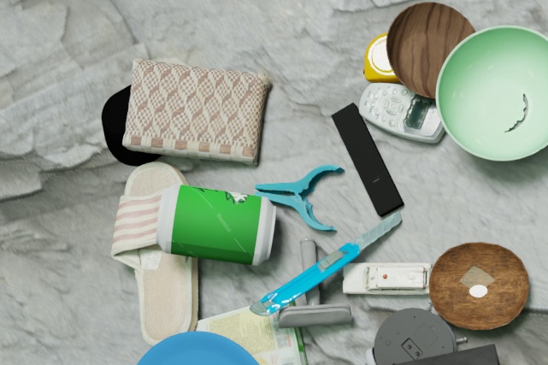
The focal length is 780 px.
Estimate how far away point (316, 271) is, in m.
0.939
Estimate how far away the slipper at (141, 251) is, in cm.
104.7
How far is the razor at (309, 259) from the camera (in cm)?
97.4
